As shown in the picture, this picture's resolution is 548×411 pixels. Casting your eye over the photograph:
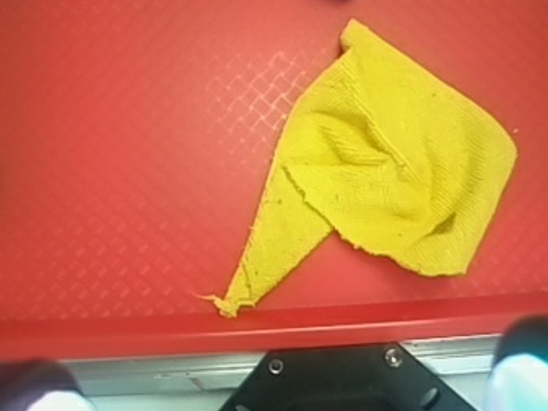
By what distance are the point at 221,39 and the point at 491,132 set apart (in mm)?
155

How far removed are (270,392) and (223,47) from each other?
0.185m

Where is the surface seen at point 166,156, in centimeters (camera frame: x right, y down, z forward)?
(-5.8, -2.6, 29.3)

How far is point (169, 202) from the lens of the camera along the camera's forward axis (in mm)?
291

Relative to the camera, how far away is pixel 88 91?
0.296 metres

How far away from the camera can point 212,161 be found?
292mm

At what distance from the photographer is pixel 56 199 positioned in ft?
0.960

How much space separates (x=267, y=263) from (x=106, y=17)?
0.163 metres

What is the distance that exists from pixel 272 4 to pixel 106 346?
20.5 centimetres

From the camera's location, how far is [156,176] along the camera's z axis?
292 mm

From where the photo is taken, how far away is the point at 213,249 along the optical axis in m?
0.290

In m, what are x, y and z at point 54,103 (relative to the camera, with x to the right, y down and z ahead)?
(-0.121, -0.056, 0.296)

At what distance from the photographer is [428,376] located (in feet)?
0.882

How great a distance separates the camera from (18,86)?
0.297 m

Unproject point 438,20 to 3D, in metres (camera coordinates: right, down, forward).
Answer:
(0.092, -0.104, 0.295)

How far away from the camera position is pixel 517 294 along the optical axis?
286mm

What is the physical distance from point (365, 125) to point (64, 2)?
0.181 m
